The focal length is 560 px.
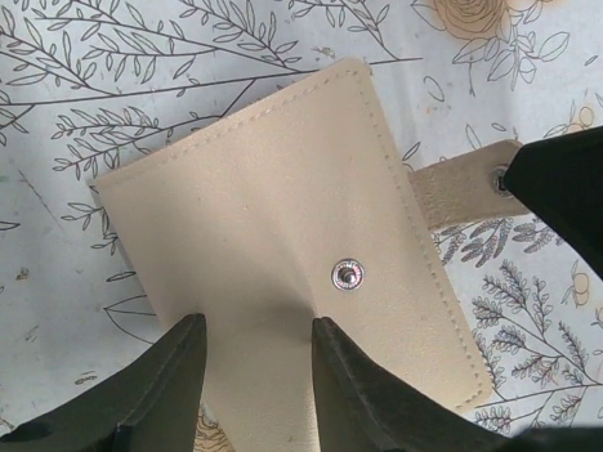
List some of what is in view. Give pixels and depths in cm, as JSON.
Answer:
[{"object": "tan card holder", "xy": [272, 214], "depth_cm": 14.6}]

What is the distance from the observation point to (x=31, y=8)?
0.449 feet

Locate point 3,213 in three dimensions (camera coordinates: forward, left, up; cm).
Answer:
(13.2, 7.3, 0.3)

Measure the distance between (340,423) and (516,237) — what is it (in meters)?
0.146

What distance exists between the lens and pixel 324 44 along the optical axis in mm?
177

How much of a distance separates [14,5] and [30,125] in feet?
0.097

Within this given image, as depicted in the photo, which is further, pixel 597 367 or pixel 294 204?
pixel 597 367

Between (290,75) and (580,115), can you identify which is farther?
(580,115)

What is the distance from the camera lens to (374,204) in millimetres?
152

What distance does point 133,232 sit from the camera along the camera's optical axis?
14.0cm

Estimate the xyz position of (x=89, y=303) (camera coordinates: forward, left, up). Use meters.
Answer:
(0.141, 0.056, -0.020)

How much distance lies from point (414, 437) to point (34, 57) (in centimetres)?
12.5

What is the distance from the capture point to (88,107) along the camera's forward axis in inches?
5.61

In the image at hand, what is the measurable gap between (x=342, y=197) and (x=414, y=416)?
0.255 feet

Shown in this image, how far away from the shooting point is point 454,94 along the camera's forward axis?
202mm

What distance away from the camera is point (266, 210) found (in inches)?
5.73

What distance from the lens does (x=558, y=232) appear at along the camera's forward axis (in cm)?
13.4

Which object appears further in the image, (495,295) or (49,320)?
(495,295)
